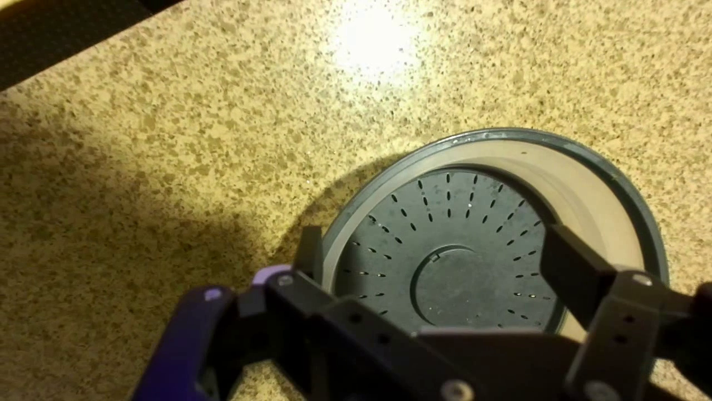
[INFO] camera distance difference point column 15, row 53 vs point column 578, row 243 (centimetres): 13
[INFO] camera distance difference point column 524, row 284 vs point column 103, row 122 (centimetres): 7
[INFO] camera distance difference point column 638, row 155 vs point column 169, row 351 (centimetres): 29
